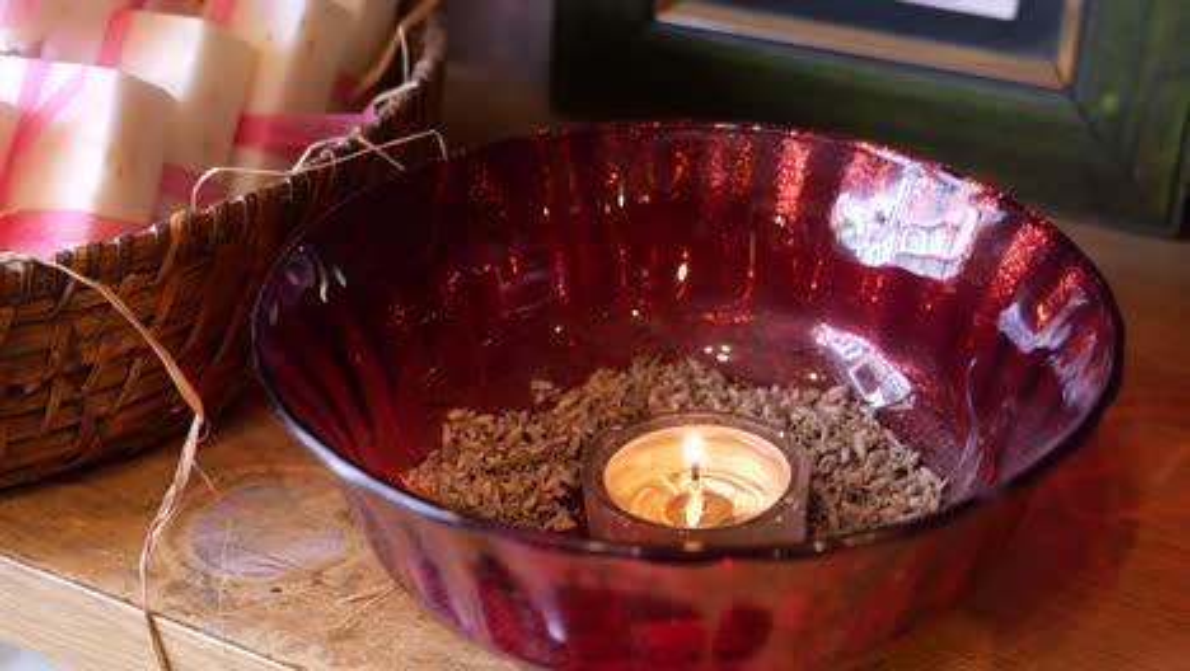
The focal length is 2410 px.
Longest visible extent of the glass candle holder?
58 mm

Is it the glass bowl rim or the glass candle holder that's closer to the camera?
The glass bowl rim

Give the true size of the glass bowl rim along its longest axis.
191 mm

